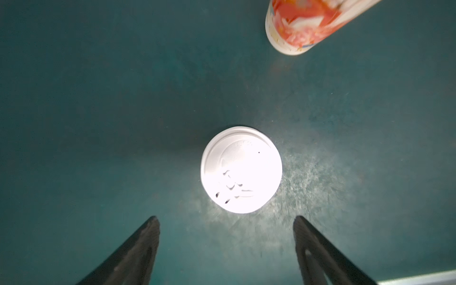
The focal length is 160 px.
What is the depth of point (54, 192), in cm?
19.5
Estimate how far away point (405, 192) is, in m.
0.184
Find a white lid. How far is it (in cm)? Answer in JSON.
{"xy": [241, 162], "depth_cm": 17.2}
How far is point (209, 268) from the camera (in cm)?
20.0
